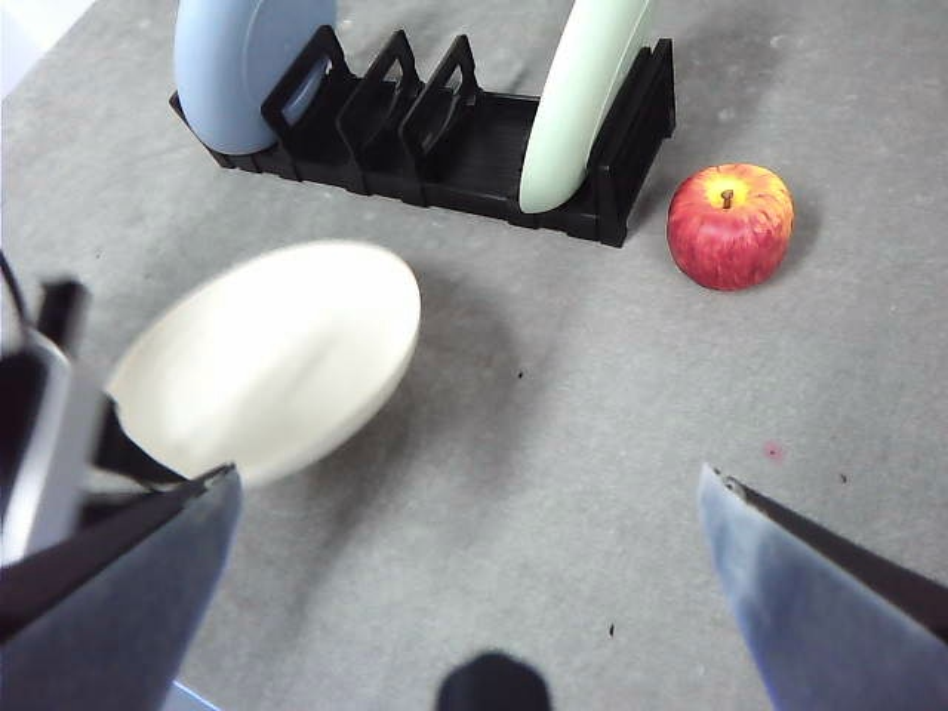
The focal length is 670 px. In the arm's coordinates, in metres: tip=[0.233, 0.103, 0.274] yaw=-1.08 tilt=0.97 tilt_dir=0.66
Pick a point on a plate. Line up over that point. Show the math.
Plate: at (264, 369)
Going straight down, the gripper lands at: (603, 673)
Error right in the image ≈ -0.209 m
Error up in the image ≈ 0.189 m
Image right, in the arm's axes = (cos(yaw), sin(yaw)) = (cos(-1.08), sin(-1.08)) = (0.471, -0.882)
Image up, in the arm's axes = (-sin(yaw), cos(yaw)) = (0.882, 0.471)
Move = error right · image right + error up · image up = -0.209 · (0.471, -0.882) + 0.189 · (0.882, 0.471) = (0.068, 0.273) m
Target = tip + move = (0.233, 0.103) + (0.068, 0.273) = (0.301, 0.376) m
Length of the move = √(0.068² + 0.273²) = 0.281 m
Lined up to begin with (within 0.02 m)? 0.281 ≥ 0.02, so no
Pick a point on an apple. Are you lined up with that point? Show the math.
Apple: at (732, 211)
Going straight down, the gripper lands at: (603, 673)
Error right in the image ≈ 0.101 m
Error up in the image ≈ 0.226 m
Image right, in the arm's axes = (cos(yaw), sin(yaw)) = (cos(-1.08), sin(-1.08)) = (0.471, -0.882)
Image up, in the arm's axes = (-sin(yaw), cos(yaw)) = (0.882, 0.471)
Move = error right · image right + error up · image up = 0.101 · (0.471, -0.882) + 0.226 · (0.882, 0.471) = (0.247, 0.017) m
Target = tip + move = (0.233, 0.103) + (0.247, 0.017) = (0.480, 0.120) m
Length of the move = √(0.247² + 0.017²) = 0.248 m
Lined up (within 0.02 m)? 0.248 ≥ 0.02, so no
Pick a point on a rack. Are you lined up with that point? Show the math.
Rack: at (442, 141)
Going straight down, the gripper lands at: (603, 673)
Error right in the image ≈ -0.089 m
Error up in the image ≈ 0.383 m
Image right, in the arm's axes = (cos(yaw), sin(yaw)) = (cos(-1.08), sin(-1.08)) = (0.471, -0.882)
Image up, in the arm's axes = (-sin(yaw), cos(yaw)) = (0.882, 0.471)
Move = error right · image right + error up · image up = -0.089 · (0.471, -0.882) + 0.383 · (0.882, 0.471) = (0.296, 0.259) m
Target = tip + move = (0.233, 0.103) + (0.296, 0.259) = (0.529, 0.362) m
Length of the move = √(0.296² + 0.259²) = 0.393 m
Lined up (within 0.02 m)? 0.393 ≥ 0.02, so no
